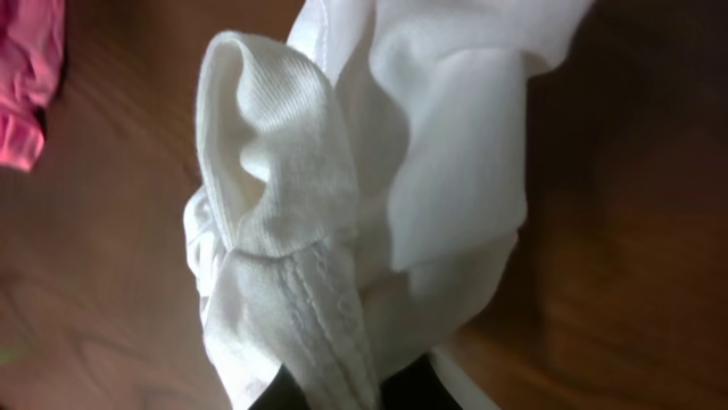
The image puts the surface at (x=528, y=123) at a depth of 0.232 meters.
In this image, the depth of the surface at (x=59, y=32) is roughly 0.328 meters.
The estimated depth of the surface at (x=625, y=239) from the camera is 0.224 meters.
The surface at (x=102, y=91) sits 0.327 meters from the camera.
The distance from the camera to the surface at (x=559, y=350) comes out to 0.244 meters.
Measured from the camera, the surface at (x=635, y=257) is 0.224 meters away.
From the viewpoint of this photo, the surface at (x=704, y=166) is 0.209 meters away.
